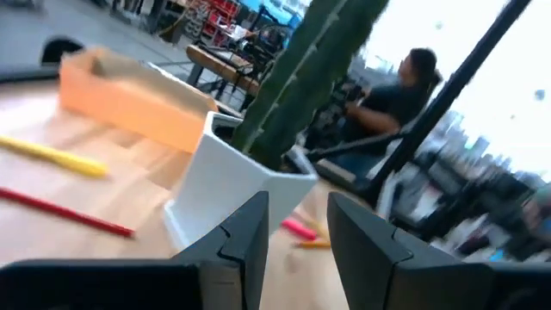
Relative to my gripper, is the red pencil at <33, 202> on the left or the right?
left

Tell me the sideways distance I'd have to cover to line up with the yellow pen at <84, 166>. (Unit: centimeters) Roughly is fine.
left by 24 centimeters

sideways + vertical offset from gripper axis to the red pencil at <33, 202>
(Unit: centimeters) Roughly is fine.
left by 24 centimeters, down by 7 centimeters

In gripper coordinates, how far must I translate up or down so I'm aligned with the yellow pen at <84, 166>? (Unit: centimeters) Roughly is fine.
down by 7 centimeters

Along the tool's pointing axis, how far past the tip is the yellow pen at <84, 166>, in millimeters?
213 millimeters

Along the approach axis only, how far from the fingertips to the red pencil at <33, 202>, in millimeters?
133 millimeters

